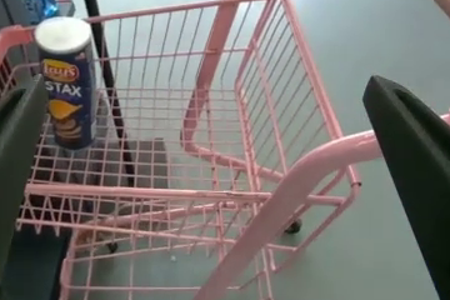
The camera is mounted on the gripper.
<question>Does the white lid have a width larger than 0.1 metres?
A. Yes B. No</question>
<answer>B. No</answer>
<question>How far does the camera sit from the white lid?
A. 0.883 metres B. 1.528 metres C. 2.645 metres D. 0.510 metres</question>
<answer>D. 0.510 metres</answer>
